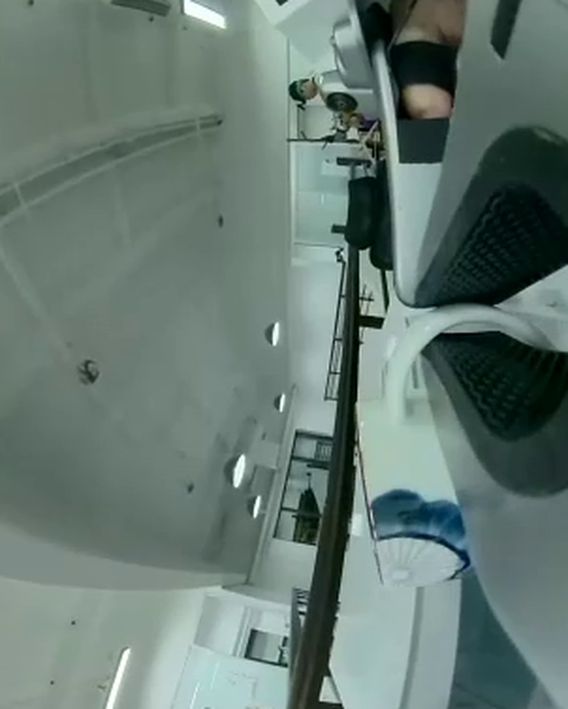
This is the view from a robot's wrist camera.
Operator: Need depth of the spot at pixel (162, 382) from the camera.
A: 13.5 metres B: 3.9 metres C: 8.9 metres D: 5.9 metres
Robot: B: 3.9 metres
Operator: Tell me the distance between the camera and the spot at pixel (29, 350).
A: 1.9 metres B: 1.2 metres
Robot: A: 1.9 metres
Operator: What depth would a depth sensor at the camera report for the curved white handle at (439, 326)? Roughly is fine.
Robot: 0.1 metres
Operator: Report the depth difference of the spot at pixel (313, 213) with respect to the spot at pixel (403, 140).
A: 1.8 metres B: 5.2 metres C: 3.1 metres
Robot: B: 5.2 metres
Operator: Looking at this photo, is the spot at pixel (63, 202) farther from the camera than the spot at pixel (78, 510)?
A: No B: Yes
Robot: A: No
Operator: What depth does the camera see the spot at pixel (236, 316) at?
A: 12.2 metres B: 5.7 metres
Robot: B: 5.7 metres
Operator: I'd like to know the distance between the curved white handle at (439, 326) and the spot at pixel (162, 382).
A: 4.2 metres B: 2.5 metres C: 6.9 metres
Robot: A: 4.2 metres
